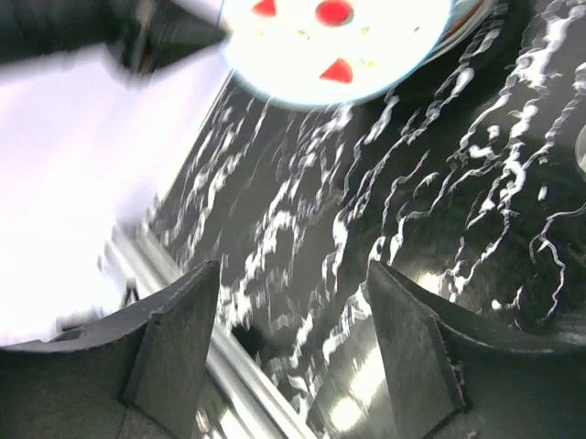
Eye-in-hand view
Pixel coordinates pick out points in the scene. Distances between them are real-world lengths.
**Judging from the image, how far is pixel <46, 185> from pixel <374, 112>? A rough figure will do. Use a full sentence.**
distance from pixel <46, 185> to pixel <374, 112> is roughly 50 cm

**Judging from the image, how far is pixel <557, 198> from pixel <135, 322>? A rough figure will do. Use a full sentence.**
distance from pixel <557, 198> to pixel <135, 322> is roughly 31 cm

**Judging from the image, how far is pixel <297, 286> from pixel <504, 13>? A rough figure will do. Use a full sentence.**
distance from pixel <297, 286> to pixel <504, 13> is roughly 34 cm

